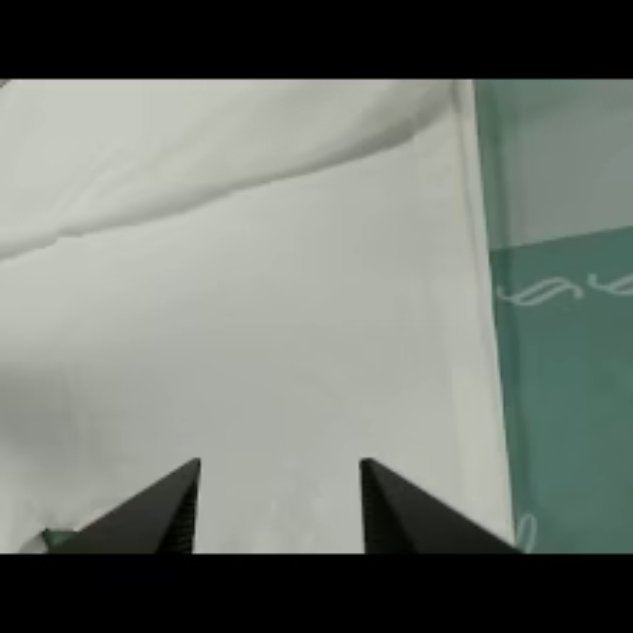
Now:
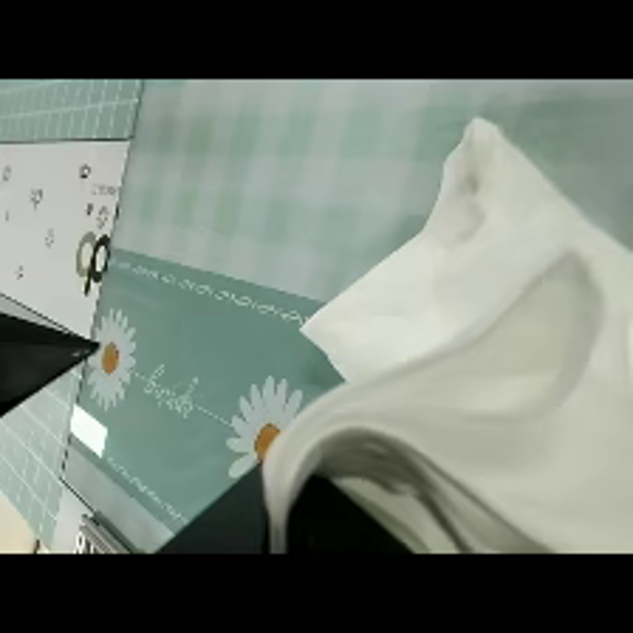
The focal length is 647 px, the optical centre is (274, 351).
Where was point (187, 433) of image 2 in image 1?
out of view
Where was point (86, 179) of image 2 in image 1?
out of view
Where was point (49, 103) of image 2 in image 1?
out of view
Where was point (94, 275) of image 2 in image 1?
out of view
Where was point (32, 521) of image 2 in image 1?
out of view
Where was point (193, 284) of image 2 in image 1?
out of view
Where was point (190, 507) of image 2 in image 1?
out of view
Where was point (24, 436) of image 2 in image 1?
out of view
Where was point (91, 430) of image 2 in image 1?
out of view
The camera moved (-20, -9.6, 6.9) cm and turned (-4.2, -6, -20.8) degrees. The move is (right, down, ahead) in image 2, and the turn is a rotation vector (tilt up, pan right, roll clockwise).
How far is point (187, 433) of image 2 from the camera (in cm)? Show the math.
Match in image 1: out of view, so can't triangulate
Depth ≈ 66.1 cm
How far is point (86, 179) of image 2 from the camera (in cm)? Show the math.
Match in image 1: out of view, so can't triangulate
Depth ≈ 90.9 cm
